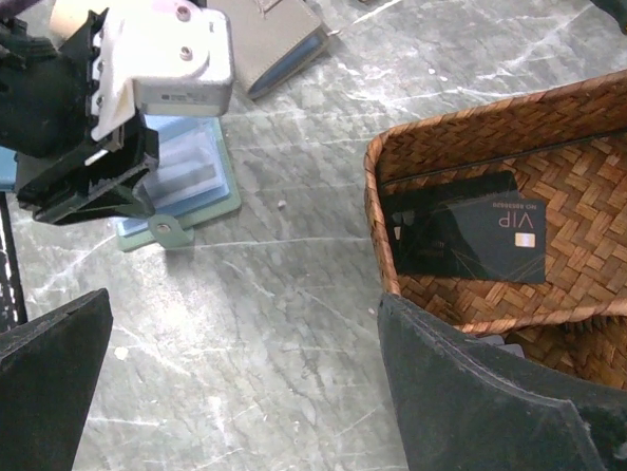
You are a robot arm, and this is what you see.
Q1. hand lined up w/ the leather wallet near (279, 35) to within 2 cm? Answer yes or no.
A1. no

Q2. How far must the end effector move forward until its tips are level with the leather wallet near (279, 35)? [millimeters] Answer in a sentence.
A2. The along-axis distance from the fingertips to the leather wallet near (279, 35) works out to 262 mm.

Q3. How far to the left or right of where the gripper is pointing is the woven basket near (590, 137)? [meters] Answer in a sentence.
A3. The horizontal offset in the image from the tool tip to the woven basket near (590, 137) is 0.216 m to the right.

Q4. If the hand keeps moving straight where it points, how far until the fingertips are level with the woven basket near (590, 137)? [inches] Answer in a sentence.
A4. To be level with the woven basket near (590, 137), the gripper must still advance 6.2 in.

